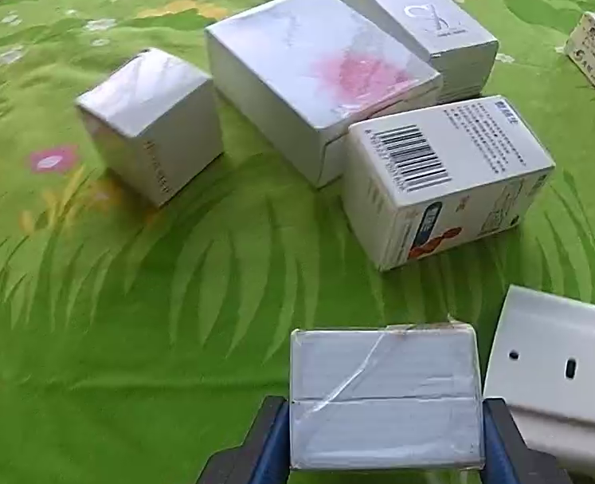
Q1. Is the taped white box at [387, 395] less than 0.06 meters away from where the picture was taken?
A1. Nope.

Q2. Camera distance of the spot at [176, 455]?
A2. Approximately 14.7 centimeters.

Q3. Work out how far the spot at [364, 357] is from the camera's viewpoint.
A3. Approximately 11.2 centimeters.

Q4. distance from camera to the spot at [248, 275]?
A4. Approximately 18.1 centimeters.

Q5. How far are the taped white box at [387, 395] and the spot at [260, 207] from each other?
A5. Approximately 10.8 centimeters.

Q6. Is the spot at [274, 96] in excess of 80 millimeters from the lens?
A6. Yep.

